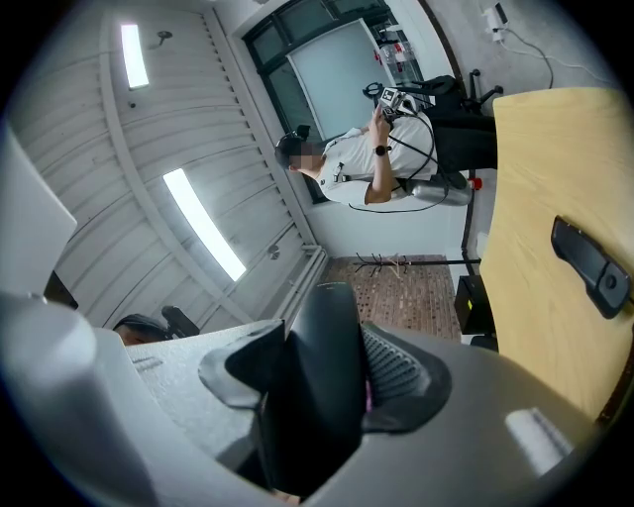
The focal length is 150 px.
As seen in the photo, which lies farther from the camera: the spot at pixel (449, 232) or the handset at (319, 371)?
The spot at pixel (449, 232).
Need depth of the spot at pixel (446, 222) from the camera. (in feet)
~5.8 ft.
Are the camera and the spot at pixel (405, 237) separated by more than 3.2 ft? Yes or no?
Yes.
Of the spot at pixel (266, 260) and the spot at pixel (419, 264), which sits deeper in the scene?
The spot at pixel (266, 260).
